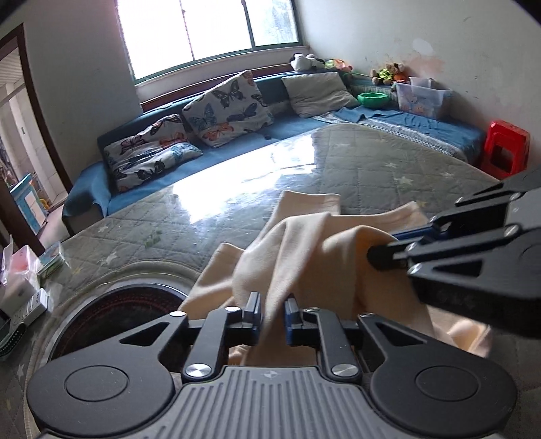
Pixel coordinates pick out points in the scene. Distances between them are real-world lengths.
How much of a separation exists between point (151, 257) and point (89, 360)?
262 mm

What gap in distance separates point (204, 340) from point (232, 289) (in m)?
0.123

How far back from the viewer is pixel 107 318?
0.231 m

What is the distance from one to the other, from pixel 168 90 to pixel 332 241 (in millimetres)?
2616

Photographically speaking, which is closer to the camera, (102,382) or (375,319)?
(102,382)

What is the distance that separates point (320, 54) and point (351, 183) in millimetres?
2951

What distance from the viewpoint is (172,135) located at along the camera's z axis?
157.6cm

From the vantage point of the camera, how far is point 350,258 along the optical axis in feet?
0.517

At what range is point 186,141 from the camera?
5.365 ft

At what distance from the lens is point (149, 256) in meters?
0.300

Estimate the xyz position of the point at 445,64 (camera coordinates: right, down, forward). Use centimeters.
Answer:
(136.2, -136.3, 125.7)

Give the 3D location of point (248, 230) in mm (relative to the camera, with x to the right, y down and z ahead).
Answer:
(-29, -8, 303)

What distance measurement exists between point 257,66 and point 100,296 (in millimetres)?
2858

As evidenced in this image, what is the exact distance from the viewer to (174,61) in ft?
6.611

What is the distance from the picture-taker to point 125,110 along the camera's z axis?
59.24 inches

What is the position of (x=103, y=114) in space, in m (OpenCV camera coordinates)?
(-1.272, -0.933, 1.419)

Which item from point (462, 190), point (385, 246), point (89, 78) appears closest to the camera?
point (385, 246)

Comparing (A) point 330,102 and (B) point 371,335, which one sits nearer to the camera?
(B) point 371,335

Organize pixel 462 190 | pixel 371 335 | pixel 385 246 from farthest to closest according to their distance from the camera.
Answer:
pixel 462 190 → pixel 385 246 → pixel 371 335

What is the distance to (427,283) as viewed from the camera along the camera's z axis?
3.93 inches

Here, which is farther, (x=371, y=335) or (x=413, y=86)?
(x=413, y=86)

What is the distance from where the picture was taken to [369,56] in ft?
6.093

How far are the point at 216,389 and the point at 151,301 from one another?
8.79 inches
